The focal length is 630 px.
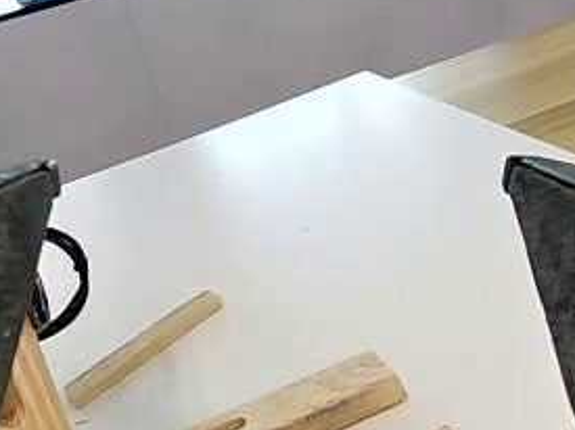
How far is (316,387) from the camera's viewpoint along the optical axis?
41.2 cm

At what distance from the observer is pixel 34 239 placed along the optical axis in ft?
0.31

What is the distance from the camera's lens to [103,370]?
503 millimetres

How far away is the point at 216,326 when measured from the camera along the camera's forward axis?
1.737 ft

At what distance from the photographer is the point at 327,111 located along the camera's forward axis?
36.69 inches

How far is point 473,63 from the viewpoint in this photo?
992 millimetres

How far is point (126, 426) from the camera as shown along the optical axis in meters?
0.45

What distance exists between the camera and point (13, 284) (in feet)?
0.29

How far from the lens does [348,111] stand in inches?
35.63
